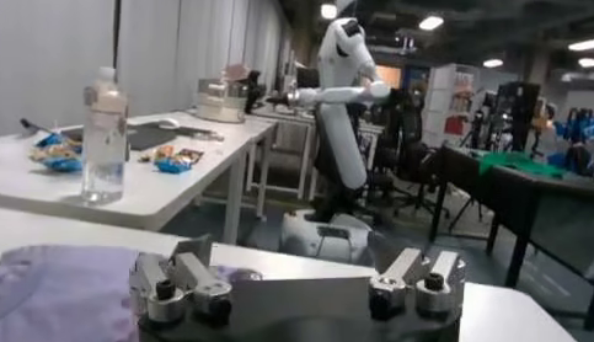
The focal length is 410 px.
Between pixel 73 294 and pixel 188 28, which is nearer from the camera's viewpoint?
pixel 73 294

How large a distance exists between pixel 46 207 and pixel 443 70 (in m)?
4.93

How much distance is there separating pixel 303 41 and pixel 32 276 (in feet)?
24.95

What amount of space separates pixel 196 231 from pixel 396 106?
2.20m

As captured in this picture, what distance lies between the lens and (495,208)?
7.244 feet

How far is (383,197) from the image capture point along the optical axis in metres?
3.94

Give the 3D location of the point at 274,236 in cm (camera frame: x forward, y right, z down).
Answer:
(280.1, -15.3, 45.4)

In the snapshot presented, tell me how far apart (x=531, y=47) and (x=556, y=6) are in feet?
2.19

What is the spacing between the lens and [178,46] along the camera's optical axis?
4.15m

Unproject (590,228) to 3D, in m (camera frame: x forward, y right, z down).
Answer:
(2.046, 1.502, 0.293)

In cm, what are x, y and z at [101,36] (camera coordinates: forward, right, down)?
(277.9, -132.4, -90.8)

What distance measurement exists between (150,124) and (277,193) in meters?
2.30

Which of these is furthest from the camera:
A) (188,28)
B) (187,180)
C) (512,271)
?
(188,28)

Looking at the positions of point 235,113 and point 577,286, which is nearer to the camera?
point 235,113

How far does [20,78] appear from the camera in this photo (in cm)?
210.3

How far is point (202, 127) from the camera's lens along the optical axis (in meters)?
1.90

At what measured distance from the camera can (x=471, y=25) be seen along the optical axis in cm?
694.9

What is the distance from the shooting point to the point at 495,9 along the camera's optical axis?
6880 mm

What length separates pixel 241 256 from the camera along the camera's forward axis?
0.57m

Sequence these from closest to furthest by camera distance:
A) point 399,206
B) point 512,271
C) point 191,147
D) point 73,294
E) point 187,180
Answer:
point 73,294 → point 187,180 → point 191,147 → point 512,271 → point 399,206

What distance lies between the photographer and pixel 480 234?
344.2 cm

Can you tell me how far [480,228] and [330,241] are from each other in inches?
79.88

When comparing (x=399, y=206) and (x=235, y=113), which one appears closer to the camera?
(x=235, y=113)
